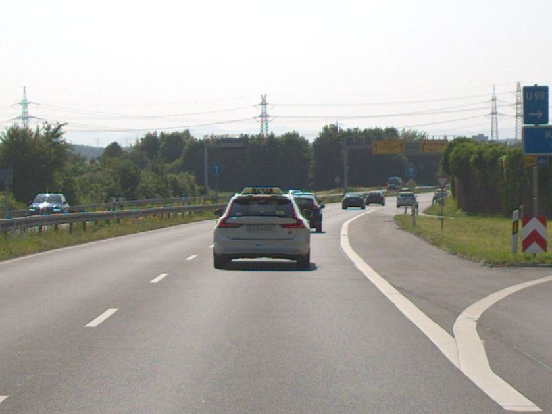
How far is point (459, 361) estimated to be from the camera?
20.0 metres

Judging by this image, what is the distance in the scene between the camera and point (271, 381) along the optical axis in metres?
17.9

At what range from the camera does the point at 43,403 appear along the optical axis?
52.5ft

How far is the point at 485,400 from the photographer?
53.4ft

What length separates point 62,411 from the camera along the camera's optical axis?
1531 cm

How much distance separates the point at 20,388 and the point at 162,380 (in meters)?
1.30

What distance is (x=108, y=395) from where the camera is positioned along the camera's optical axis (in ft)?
54.4

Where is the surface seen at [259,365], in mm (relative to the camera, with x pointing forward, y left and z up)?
(19519, 143, -1362)

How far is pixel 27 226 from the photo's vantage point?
57.1 meters

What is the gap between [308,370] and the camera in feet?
62.3

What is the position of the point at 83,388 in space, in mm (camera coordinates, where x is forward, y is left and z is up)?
(17158, 1469, -1369)

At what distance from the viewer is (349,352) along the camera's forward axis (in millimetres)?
20926

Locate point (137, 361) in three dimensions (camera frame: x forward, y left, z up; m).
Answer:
(19.61, 1.20, -1.34)
